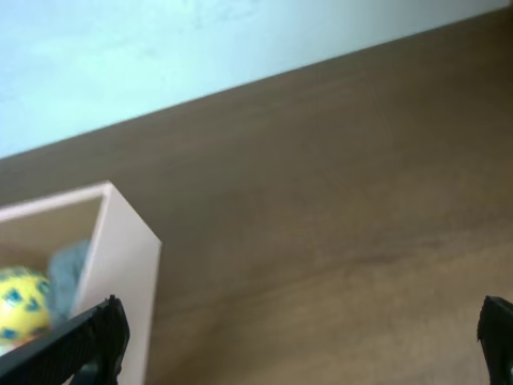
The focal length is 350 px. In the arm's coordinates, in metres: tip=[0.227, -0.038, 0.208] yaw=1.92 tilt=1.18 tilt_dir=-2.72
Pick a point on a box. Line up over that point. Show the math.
Box: pixel (11, 235)
Going straight down, the gripper lands: below the picture
Gap right in the picture ≈ -0.332 m
Gap up in the picture ≈ 0.171 m
Picture right, in the arm's axes = (cos(yaw), sin(yaw)) = (cos(1.92), sin(1.92)) = (-0.342, 0.940)
Picture up, in the arm's axes = (-sin(yaw), cos(yaw)) = (-0.940, -0.342)
Move = gap right * picture right + gap up * picture up = -0.332 * (-0.342, 0.940) + 0.171 * (-0.940, -0.342) = (-0.047, -0.371) m
Goal = tip + move = (0.227, -0.038) + (-0.047, -0.371) = (0.180, -0.409) m
Distance to move = sqrt((-0.047)^2 + (-0.371)^2) = 0.374 m
Lined up to begin with (within 0.02 m)? 0.374 >= 0.02, so no
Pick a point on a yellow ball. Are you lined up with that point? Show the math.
Yellow ball: pixel (3, 308)
Going straight down, the gripper lands: below the picture
Gap right in the picture ≈ -0.275 m
Gap up in the picture ≈ 0.083 m
Picture right, in the arm's axes = (cos(yaw), sin(yaw)) = (cos(1.92), sin(1.92)) = (-0.342, 0.940)
Picture up, in the arm's axes = (-sin(yaw), cos(yaw)) = (-0.940, -0.342)
Move = gap right * picture right + gap up * picture up = -0.275 * (-0.342, 0.940) + 0.083 * (-0.940, -0.342) = (0.016, -0.287) m
Goal = tip + move = (0.227, -0.038) + (0.016, -0.287) = (0.243, -0.325) m
Distance to move = sqrt(0.016^2 + (-0.287)^2) = 0.287 m
Lined up (within 0.02 m)? 0.287 >= 0.02, so no
